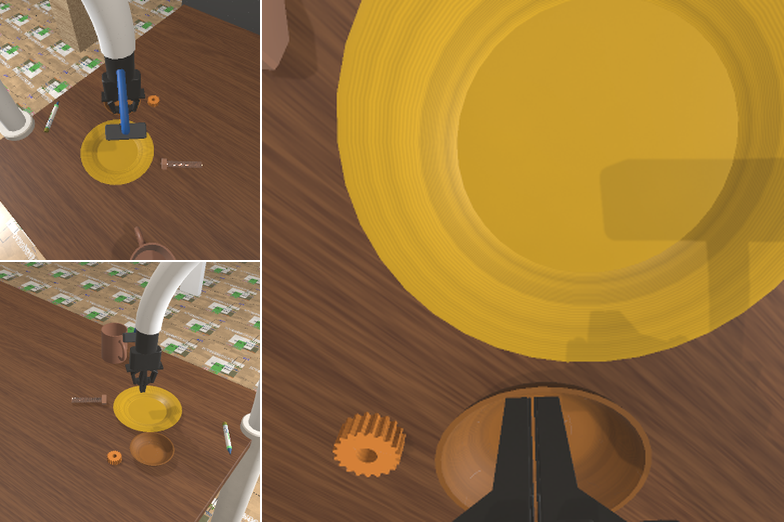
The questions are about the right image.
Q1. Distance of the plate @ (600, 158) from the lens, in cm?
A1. 18.6 cm

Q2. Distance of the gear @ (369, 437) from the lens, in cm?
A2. 24.8 cm

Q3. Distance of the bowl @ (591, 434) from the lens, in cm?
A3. 26.1 cm

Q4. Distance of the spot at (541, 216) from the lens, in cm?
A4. 19.8 cm

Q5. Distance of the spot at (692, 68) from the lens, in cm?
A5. 17.0 cm

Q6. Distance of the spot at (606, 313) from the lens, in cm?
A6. 21.4 cm

